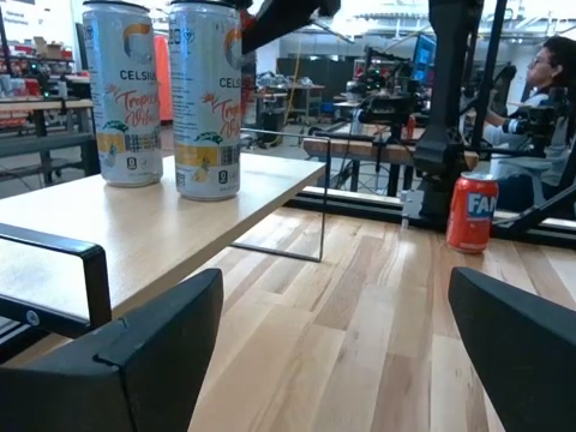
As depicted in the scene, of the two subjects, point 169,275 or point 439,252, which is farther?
point 439,252

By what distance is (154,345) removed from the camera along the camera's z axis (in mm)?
69

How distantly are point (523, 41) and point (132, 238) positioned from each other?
443.0 centimetres

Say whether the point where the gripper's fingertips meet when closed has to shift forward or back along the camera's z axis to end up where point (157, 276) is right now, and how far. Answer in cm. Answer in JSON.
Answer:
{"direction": "forward", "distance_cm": 10.6}

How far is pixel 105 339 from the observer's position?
6.7cm

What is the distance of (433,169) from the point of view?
26.50 inches

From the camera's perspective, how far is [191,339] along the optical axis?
8.5cm

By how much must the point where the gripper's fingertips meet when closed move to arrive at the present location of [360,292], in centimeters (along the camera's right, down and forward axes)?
(7.8, 7.7, 38.3)

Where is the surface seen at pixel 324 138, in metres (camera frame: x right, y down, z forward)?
(0.161, -0.338, 1.696)

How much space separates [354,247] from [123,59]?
1.404 feet

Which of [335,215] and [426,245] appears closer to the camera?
[426,245]

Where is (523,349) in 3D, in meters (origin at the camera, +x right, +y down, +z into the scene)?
(0.047, 0.026, 0.074)

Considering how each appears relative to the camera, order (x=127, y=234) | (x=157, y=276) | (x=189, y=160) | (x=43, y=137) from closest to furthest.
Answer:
(x=157, y=276) < (x=127, y=234) < (x=189, y=160) < (x=43, y=137)

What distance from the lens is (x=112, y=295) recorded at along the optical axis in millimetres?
193

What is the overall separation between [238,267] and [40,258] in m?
0.34

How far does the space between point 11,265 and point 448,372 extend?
352mm

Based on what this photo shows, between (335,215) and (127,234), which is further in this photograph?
(335,215)

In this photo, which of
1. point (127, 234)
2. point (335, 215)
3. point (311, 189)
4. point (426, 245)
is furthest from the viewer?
point (311, 189)

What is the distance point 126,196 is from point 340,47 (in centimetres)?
392.3

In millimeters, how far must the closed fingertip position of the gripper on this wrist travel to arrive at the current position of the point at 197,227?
196

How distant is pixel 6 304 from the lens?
0.599ft

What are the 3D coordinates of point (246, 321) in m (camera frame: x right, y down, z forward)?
(-0.045, 0.115, 0.426)

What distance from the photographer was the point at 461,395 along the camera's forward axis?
0.33m

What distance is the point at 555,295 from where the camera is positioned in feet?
1.62

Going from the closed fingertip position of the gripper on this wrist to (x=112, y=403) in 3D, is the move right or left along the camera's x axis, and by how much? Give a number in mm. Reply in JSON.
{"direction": "left", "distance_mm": 41}

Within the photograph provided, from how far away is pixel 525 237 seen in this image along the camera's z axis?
679mm

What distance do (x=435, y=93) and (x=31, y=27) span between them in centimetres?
491.6
